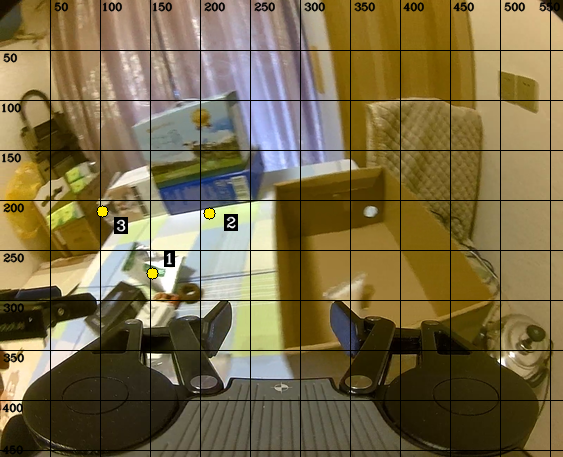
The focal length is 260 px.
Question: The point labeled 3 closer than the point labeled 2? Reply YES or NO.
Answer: NO.

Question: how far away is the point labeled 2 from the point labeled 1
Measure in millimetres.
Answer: ~260 millimeters.

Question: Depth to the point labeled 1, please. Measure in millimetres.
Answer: ~491 millimeters.

